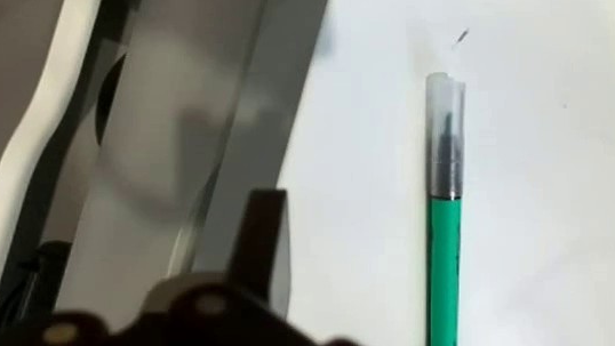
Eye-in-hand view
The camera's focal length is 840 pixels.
Input: Where along the depth axis is pixel (226, 96), counting from the camera, in cm? Number only.
Output: 31.6
Input: Where along the depth axis is pixel (409, 135), counting from the camera, in cm? Number only.
Output: 29.1
Input: Where along the depth axis is the pencil at pixel (442, 288), counting from the camera, in cm? Number only.
Output: 30.3
Input: Where along the depth axis is pixel (357, 15), counting from the camera, in cm? Number only.
Output: 26.9
Input: Where along the depth axis is pixel (586, 7), counting from the camera, in cm? Number only.
Output: 35.0
Input: Where along the depth axis is pixel (290, 218), counting from the camera, in cm? Number only.
Output: 26.3
Input: I'd like the distance from the camera to pixel (439, 302). Give it in cm. Number only.
Output: 30.5
Input: Depth of pixel (298, 256) from the viewer, in cm? Number only.
Output: 26.7
